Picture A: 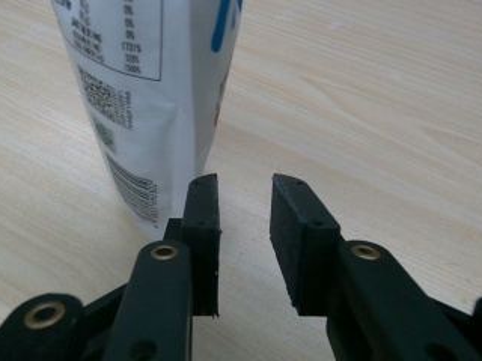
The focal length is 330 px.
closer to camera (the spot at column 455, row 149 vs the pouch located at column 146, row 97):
the pouch located at column 146, row 97
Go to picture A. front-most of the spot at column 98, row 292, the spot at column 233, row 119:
the spot at column 98, row 292
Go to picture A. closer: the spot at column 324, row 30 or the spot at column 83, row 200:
the spot at column 83, row 200
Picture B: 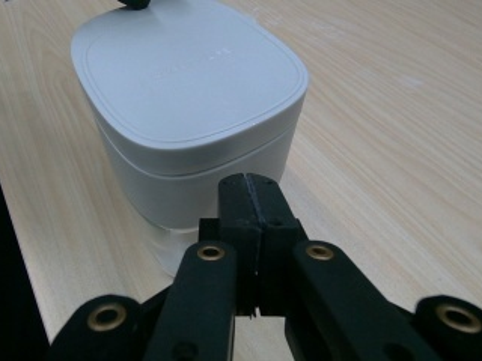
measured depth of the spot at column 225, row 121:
0.101 m
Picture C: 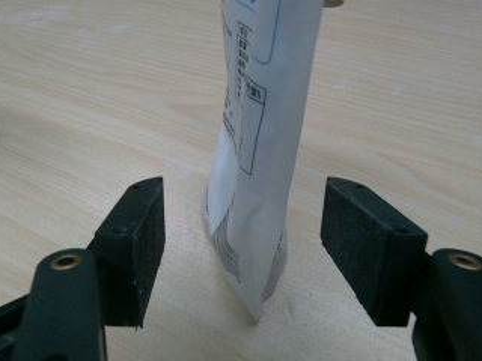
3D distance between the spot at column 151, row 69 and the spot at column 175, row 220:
0.169 m
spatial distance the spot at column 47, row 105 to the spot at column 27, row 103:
0.018 m
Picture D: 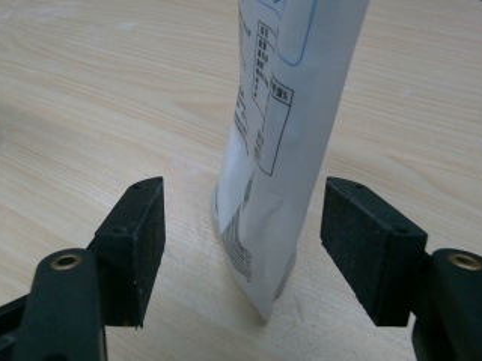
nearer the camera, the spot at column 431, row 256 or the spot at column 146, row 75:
the spot at column 431, row 256
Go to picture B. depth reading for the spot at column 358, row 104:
0.286 m
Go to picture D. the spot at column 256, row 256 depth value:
0.115 m
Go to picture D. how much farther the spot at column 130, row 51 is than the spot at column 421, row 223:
0.117 m
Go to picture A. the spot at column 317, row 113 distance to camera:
0.220 m
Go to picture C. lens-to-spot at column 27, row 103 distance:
0.253 m
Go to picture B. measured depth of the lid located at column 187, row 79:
0.110 m
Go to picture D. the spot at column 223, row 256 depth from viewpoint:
0.171 m
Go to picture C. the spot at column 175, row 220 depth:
0.185 m
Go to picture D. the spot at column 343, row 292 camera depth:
0.163 m
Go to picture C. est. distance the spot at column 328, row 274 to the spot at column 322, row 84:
0.174 m
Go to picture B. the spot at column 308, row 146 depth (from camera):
0.253 m
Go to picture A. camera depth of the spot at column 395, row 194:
0.191 m
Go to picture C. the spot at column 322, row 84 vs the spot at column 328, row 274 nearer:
the spot at column 328, row 274
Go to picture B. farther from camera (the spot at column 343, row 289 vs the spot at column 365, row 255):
the spot at column 365, row 255
